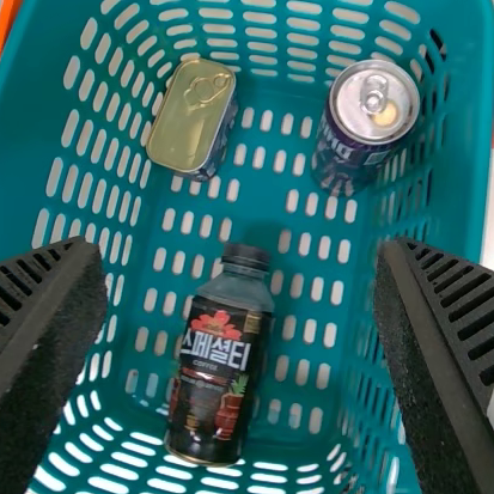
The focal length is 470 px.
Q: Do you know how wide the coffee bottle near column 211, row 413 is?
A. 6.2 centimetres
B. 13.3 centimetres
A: A. 6.2 centimetres
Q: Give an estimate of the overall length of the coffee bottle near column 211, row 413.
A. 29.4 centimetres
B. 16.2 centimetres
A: B. 16.2 centimetres
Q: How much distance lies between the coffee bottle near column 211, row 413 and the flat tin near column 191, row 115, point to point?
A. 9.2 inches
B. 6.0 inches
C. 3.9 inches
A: A. 9.2 inches
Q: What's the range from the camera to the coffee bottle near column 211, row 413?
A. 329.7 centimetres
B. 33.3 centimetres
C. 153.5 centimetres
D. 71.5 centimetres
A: B. 33.3 centimetres
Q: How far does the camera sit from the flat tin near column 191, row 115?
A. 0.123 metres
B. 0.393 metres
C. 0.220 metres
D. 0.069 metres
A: B. 0.393 metres
